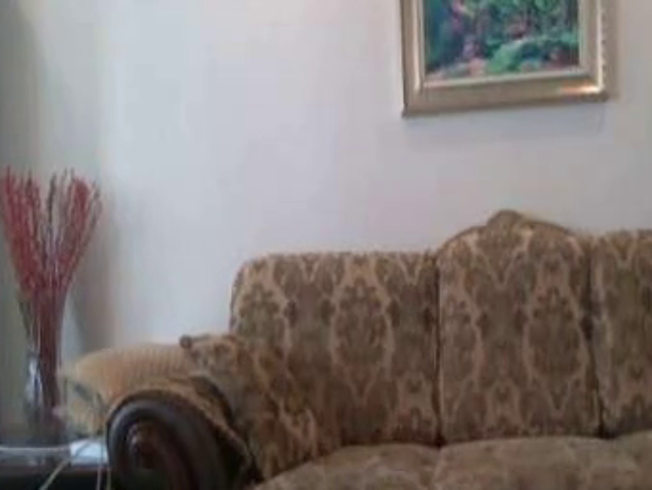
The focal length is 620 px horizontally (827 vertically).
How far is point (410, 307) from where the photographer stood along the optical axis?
2.182 metres

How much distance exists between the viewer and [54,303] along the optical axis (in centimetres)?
263.4

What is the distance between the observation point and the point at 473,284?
2.157 metres

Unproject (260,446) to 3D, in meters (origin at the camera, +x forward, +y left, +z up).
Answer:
(1.755, 0.182, -0.427)

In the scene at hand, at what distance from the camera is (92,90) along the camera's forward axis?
2.839 meters

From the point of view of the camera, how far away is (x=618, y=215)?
2.336 meters

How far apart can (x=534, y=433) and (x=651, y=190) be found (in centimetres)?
92.4

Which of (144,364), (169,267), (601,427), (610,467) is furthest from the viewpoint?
(169,267)

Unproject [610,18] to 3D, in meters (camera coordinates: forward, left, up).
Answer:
(2.388, -1.115, 0.668)

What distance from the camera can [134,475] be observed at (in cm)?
170.7

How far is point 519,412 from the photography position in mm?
2001

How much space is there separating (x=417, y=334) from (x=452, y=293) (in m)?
0.164

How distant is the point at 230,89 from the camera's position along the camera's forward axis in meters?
2.708

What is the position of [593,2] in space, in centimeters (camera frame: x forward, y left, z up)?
(239.4, -104.5, 71.0)

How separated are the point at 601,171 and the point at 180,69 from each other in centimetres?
175.3

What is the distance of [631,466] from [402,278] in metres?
0.956

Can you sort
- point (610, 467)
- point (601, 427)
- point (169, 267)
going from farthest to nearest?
point (169, 267) → point (601, 427) → point (610, 467)

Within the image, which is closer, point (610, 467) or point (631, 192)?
point (610, 467)

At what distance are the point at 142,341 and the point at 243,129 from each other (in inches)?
31.20

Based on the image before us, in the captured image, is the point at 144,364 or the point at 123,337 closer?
the point at 144,364

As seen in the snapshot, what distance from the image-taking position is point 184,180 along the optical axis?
8.942 feet

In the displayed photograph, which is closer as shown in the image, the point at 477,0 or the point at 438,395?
the point at 438,395

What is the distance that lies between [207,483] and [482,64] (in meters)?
1.613
